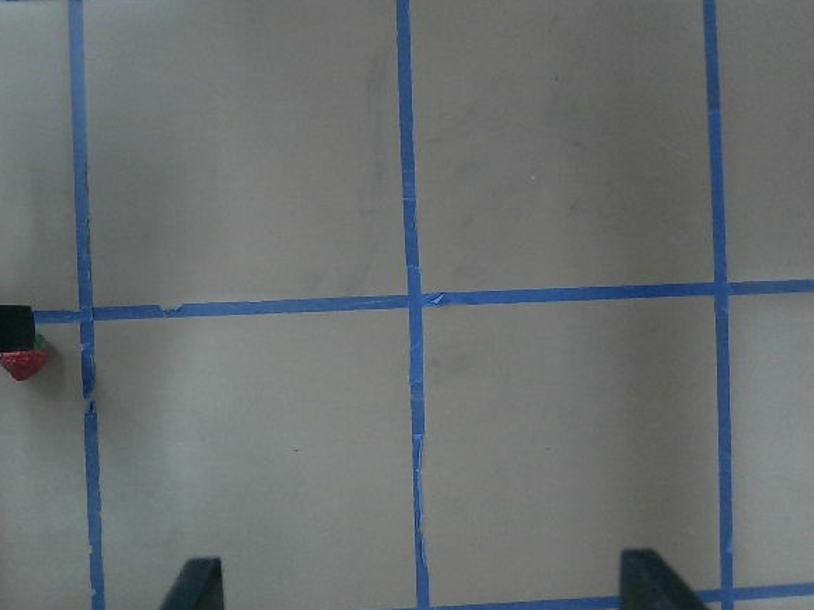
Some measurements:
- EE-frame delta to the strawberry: 25.8 cm left, 0.5 cm up and 29.8 cm forward.
